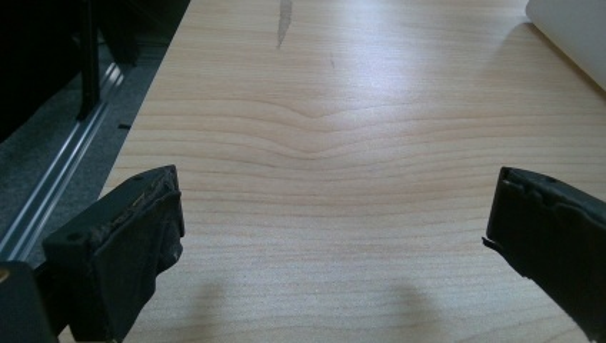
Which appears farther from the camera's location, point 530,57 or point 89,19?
point 89,19

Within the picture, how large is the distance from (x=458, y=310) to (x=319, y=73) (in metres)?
0.14

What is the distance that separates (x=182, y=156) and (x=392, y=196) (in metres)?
0.10

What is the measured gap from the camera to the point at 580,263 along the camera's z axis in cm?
6.5

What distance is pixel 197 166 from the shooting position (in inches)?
5.41

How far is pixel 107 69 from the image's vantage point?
108.5cm

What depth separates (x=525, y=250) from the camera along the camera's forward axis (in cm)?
7.7

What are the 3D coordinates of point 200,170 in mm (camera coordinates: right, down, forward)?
(-44, 0, 136)

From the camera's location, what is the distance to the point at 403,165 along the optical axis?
0.15 meters

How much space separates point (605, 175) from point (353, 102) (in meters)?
0.13

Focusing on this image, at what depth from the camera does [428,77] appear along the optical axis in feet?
0.63

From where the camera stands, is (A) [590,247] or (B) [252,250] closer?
(A) [590,247]

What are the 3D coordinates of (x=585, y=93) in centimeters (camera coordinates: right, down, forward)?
(17.8, -4.9, 19.3)

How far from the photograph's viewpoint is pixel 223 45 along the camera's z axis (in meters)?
0.20

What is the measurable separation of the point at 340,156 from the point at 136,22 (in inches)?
47.62

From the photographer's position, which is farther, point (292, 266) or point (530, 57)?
point (530, 57)

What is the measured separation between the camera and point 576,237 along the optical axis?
6.5cm

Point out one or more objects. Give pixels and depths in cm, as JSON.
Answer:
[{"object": "bin", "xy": [570, 33], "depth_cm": 20.7}]
